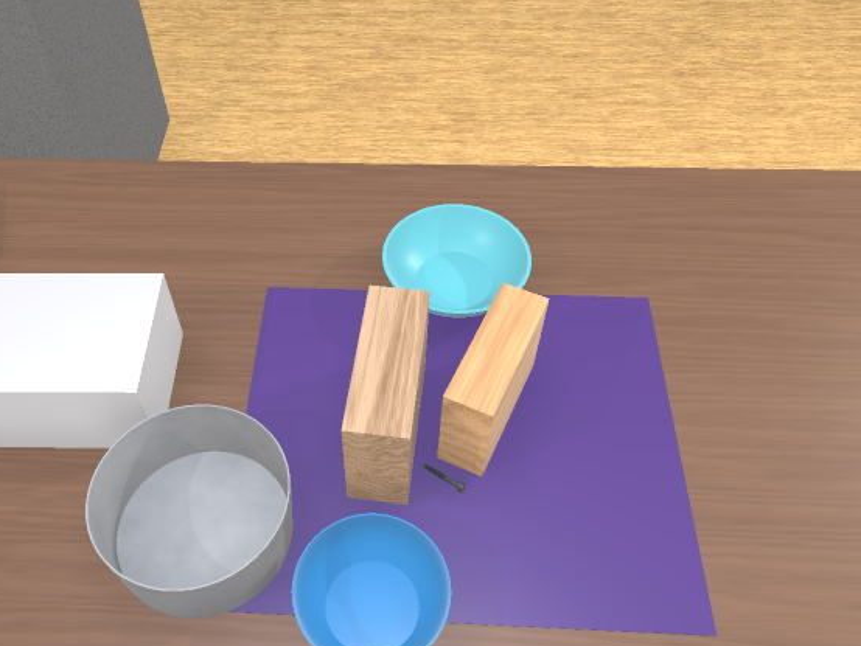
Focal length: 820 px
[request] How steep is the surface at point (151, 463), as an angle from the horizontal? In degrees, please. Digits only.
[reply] 85
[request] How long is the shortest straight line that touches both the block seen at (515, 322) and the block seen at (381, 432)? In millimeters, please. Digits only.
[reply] 17
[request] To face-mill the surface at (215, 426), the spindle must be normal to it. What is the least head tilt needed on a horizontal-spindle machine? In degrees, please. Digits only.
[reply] 4
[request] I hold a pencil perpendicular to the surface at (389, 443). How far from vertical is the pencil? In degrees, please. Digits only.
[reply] 88
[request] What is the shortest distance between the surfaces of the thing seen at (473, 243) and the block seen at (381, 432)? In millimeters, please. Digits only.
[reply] 30
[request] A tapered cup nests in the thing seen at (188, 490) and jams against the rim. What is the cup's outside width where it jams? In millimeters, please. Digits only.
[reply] 127
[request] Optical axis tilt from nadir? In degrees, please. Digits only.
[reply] 38
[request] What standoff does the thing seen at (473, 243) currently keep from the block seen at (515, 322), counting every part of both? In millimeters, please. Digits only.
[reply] 15
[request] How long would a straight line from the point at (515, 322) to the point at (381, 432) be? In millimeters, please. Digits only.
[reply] 133
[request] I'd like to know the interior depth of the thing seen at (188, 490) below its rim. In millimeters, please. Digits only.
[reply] 57
